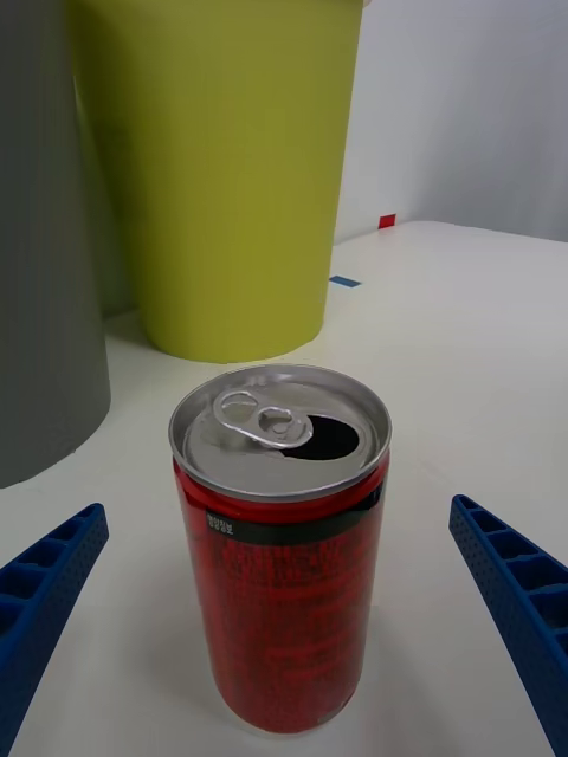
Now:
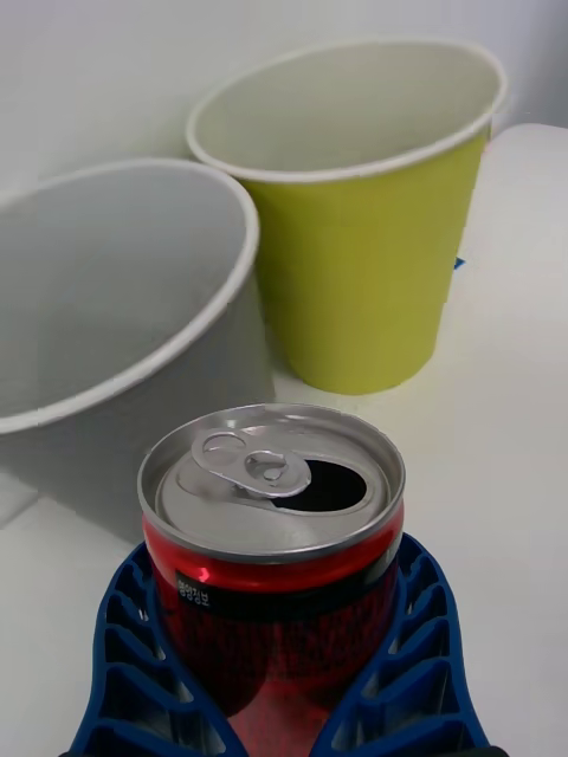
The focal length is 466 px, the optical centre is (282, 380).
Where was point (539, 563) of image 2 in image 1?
[430, 510]
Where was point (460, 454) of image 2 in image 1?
hidden
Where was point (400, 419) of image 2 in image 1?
hidden
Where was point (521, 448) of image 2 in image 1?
[413, 406]
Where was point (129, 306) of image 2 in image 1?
out of view
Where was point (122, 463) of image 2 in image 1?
out of view
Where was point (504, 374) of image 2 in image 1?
[398, 351]
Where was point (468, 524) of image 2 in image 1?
hidden
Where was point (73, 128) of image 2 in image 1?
out of view
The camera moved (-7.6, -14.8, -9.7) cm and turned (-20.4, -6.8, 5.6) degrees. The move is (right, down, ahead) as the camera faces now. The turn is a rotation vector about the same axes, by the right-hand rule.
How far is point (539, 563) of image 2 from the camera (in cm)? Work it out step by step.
Same point in image 1: (430, 510)
Lens distortion: small
With the camera's turn undone = (430, 510) rotated by (20.4, 6.8, -5.6) degrees = (493, 325)
Parallax in y = 325 − 563 = -238 px
Pixels from centre = 325 − 380 = -55 px
Depth = (focal length × move down − pixels from centre × move ahead) ÷ parallax = (466 × (-14.8) − (-55) × (-9.7)) ÷ (-238) = (-6896.8 − 533.5) ÷ (-238) = -7430.3 ÷ (-238) = 31.2 cm
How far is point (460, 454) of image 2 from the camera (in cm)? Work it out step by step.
Same point in image 1: hidden, so can't triangulate
Estimated depth ≈ 37.1 cm
